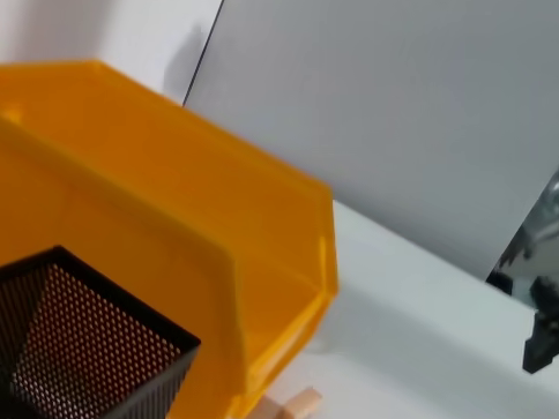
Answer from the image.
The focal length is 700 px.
<question>Who is nearer to the camera, the pen holder at (47, 386) or the surface at (521, 169)? Reply in plain English.</question>
<answer>That would be the pen holder at (47, 386).</answer>
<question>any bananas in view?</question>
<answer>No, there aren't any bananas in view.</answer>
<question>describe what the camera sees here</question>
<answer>A big orange plastic bin and a black mesh container sit at the left on a white surface, with a plain grey panel behind and a dark object at the right edge.</answer>
<question>Who's farther from the camera here, the surface at (267, 76) or the surface at (101, 381)? Reply in plain English.</question>
<answer>Looks like the surface at (267, 76).</answer>
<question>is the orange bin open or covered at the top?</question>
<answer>It's open, with no lid on it.</answer>
